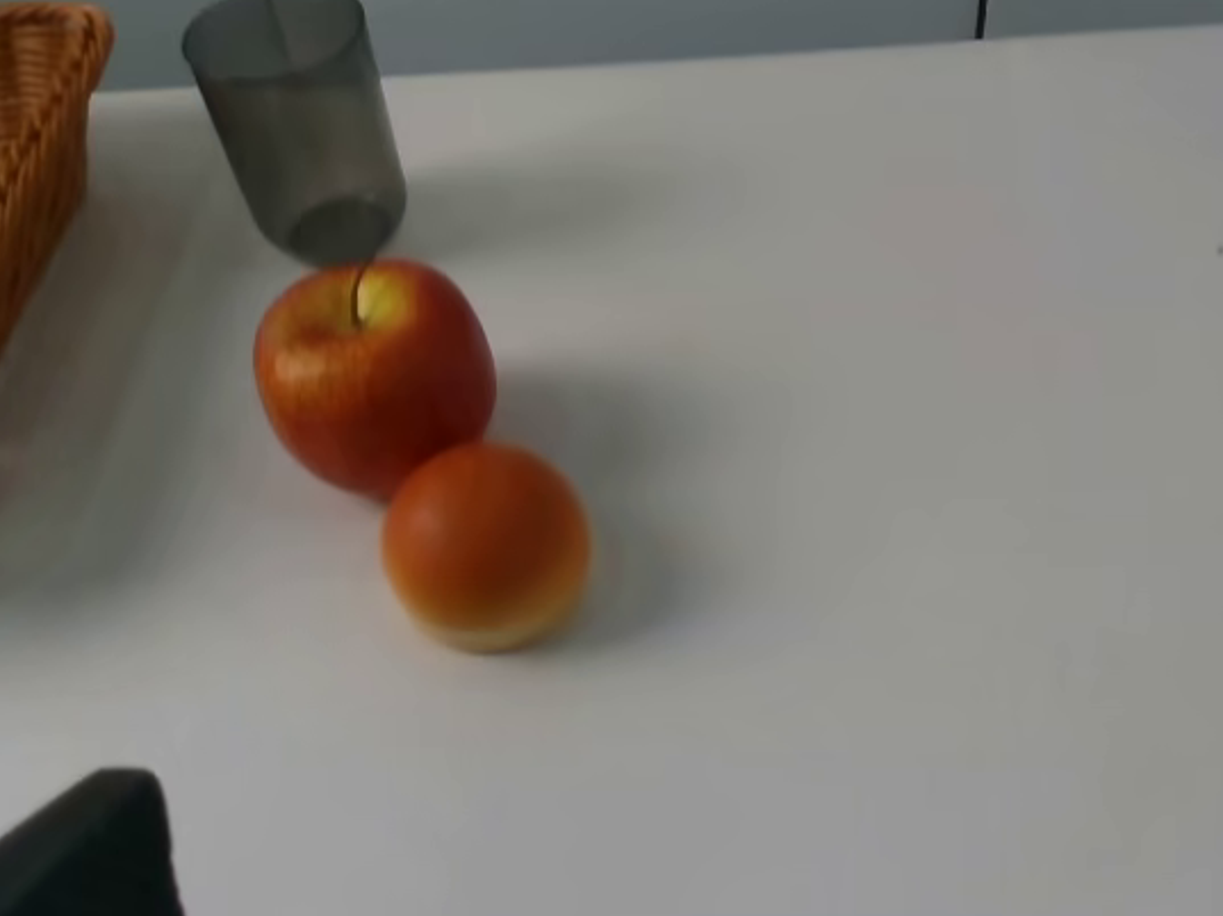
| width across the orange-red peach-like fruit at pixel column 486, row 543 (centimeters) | 6.4 |
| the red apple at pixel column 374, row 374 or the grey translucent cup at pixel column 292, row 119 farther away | grey translucent cup |
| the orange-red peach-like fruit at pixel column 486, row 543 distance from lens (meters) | 0.409 |
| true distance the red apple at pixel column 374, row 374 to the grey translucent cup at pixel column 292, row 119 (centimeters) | 14.0 |
